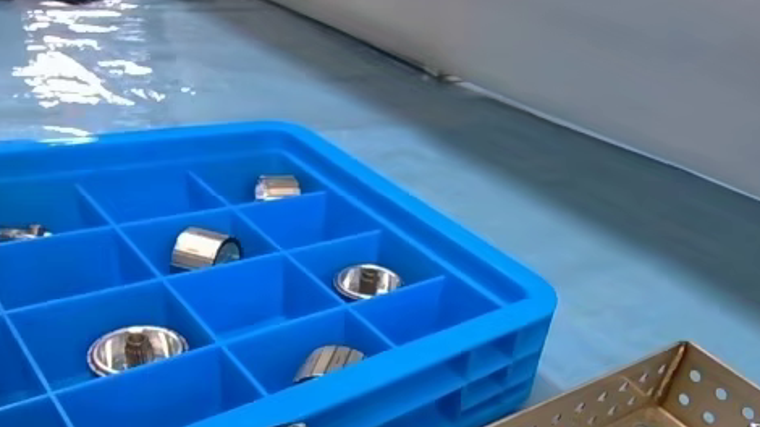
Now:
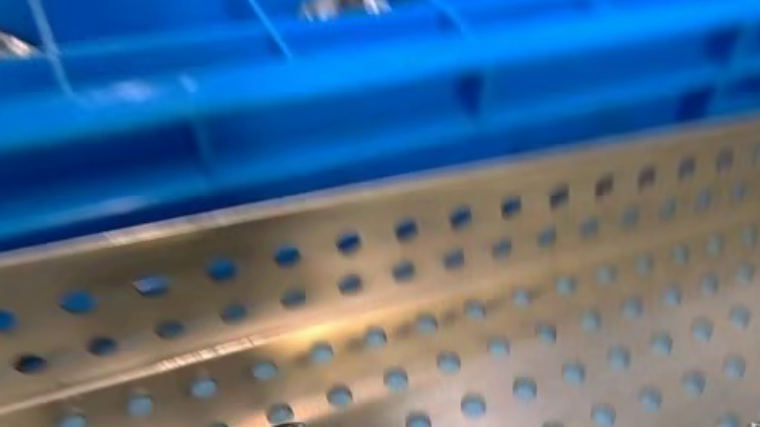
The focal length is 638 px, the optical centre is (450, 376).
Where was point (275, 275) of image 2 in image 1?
out of view
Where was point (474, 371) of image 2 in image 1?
out of view
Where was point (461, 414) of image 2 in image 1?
out of view
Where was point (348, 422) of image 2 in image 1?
out of view
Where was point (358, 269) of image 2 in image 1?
out of view
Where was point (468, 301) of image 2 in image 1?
out of view
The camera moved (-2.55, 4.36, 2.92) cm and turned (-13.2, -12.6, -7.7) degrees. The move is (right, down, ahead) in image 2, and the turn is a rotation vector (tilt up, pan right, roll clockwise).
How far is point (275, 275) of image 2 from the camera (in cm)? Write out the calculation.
Same point in image 1: out of view, so can't triangulate
Depth ≈ 15.5 cm
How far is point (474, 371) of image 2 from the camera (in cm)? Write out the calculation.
Same point in image 1: out of view, so can't triangulate
Depth ≈ 16.2 cm
